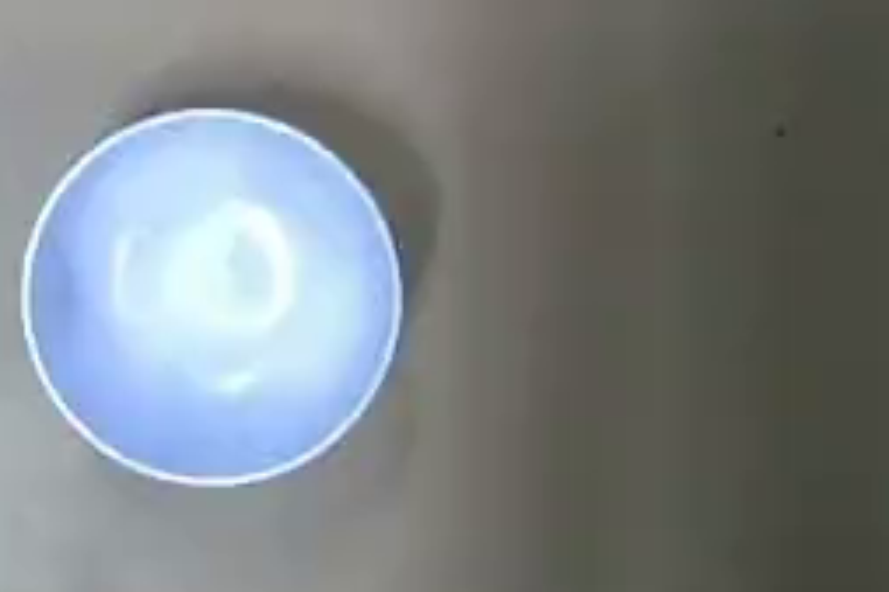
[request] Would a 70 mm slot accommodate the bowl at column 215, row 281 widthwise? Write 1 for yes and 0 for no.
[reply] 0
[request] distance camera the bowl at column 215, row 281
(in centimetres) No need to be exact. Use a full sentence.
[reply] From the viewpoint of this photo, the bowl at column 215, row 281 is 53 cm away.
